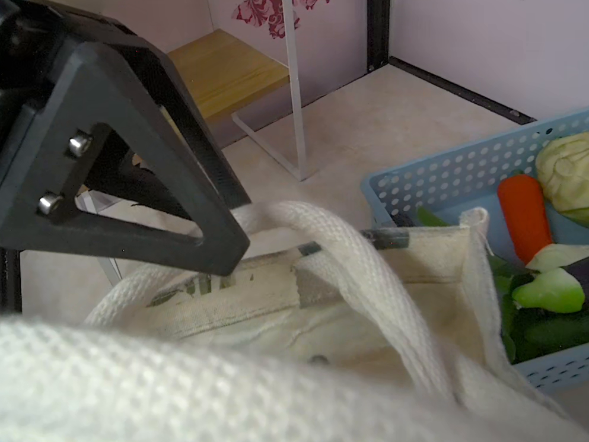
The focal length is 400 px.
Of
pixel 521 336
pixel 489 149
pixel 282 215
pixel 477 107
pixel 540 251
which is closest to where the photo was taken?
pixel 282 215

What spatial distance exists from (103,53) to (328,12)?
0.671 metres

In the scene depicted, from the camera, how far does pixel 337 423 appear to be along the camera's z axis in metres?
0.079

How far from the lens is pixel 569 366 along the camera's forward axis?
35.2 cm

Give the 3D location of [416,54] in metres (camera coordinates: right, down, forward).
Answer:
(0.218, -0.288, 0.738)

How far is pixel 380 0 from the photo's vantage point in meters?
0.713

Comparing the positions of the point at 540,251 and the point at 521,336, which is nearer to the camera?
the point at 521,336

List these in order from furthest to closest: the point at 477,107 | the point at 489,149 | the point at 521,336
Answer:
1. the point at 477,107
2. the point at 489,149
3. the point at 521,336

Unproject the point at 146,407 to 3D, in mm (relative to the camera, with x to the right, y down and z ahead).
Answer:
(-28, 32, 77)

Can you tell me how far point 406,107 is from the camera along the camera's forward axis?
2.170 feet

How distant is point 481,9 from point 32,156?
66.8cm

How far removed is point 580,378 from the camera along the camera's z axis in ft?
1.260

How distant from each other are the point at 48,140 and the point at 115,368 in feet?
0.228

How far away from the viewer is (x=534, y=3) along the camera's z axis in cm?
54.9

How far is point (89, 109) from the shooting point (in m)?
0.110

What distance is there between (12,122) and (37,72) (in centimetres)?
1.7

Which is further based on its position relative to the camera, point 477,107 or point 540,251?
point 477,107

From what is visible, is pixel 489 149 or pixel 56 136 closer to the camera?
pixel 56 136

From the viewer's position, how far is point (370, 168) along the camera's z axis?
580 mm

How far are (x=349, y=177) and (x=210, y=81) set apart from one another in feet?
0.751

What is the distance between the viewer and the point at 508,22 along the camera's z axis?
23.11 inches

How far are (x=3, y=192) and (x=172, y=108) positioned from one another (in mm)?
76

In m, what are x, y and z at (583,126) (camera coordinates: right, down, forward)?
(0.313, -0.104, 0.493)
